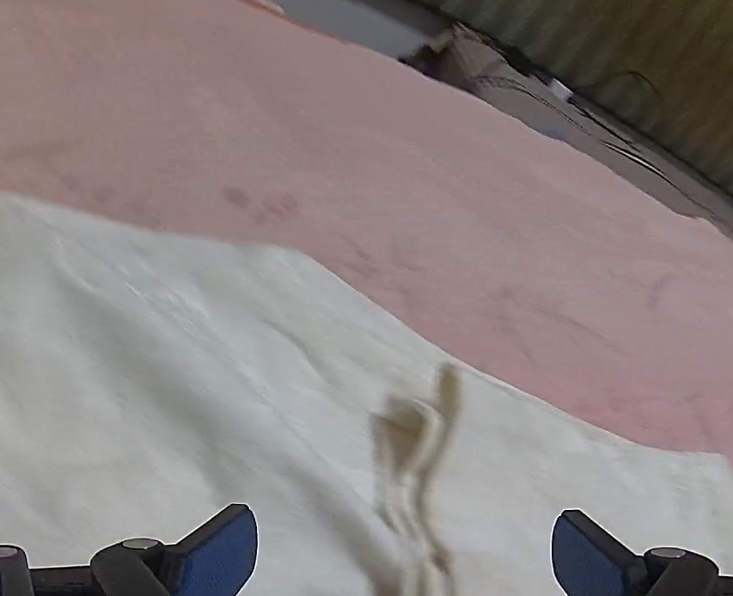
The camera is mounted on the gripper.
From the viewpoint of this photo, the spot at (x=595, y=464) is 33 cm away.
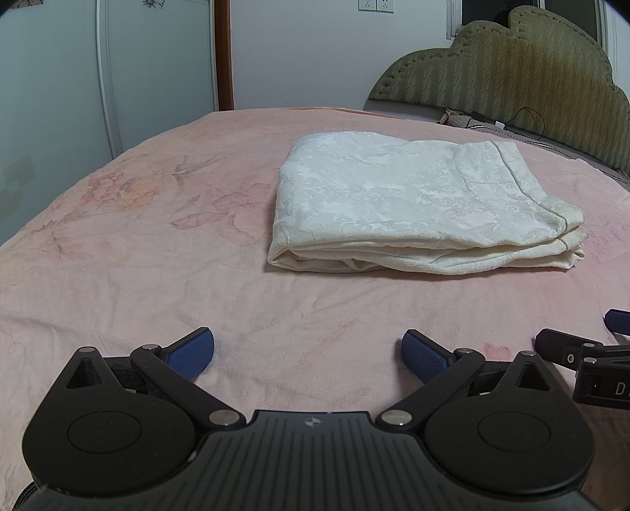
From the viewpoint of this photo, the spot at (x=174, y=146) is 41 cm away.
